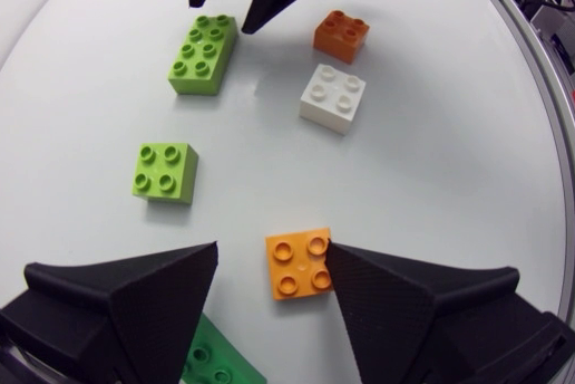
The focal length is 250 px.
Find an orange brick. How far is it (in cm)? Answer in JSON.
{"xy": [301, 265], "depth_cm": 11.4}
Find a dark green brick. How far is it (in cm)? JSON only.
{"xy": [217, 360], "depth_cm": 10.3}
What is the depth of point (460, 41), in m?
0.170
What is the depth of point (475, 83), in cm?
15.7
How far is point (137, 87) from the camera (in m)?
0.169
